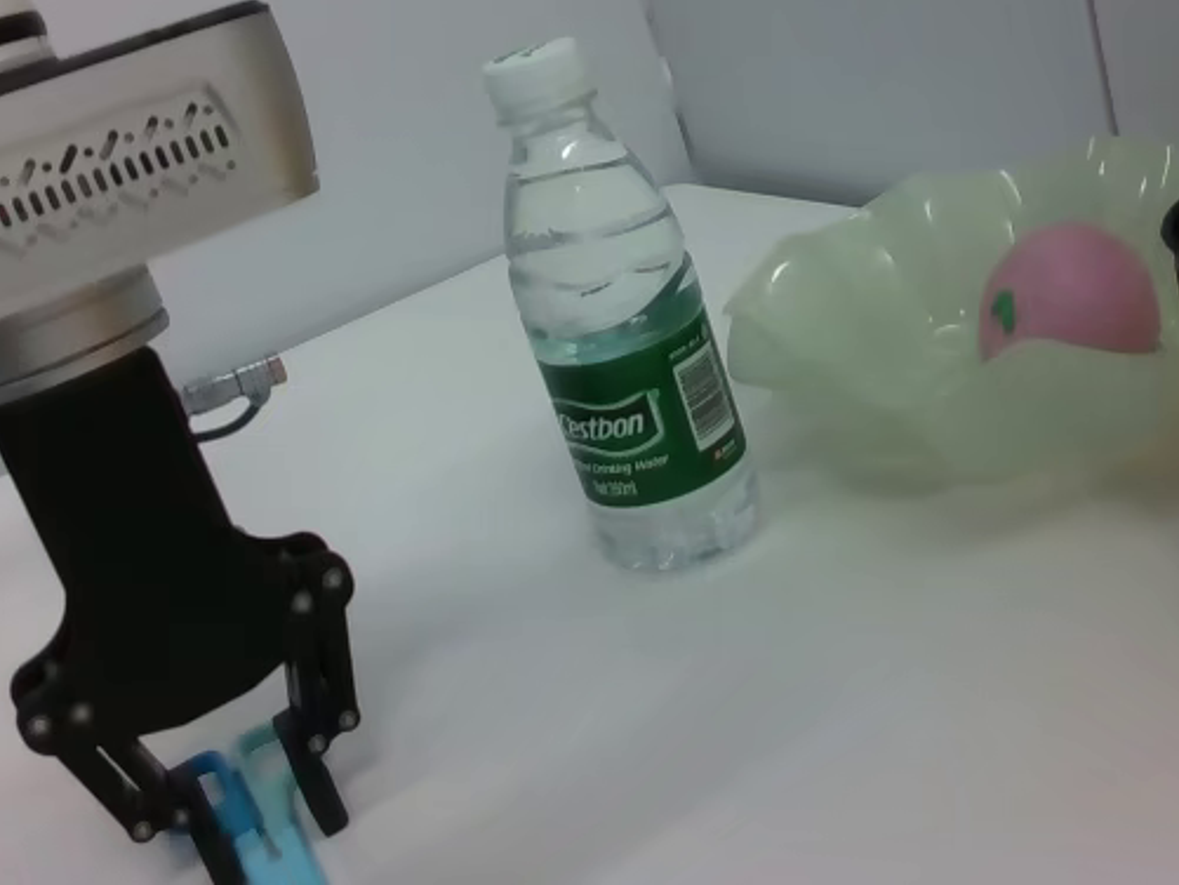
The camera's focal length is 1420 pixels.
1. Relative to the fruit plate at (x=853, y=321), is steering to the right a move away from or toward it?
Toward
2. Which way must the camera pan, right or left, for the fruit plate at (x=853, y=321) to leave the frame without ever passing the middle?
Left
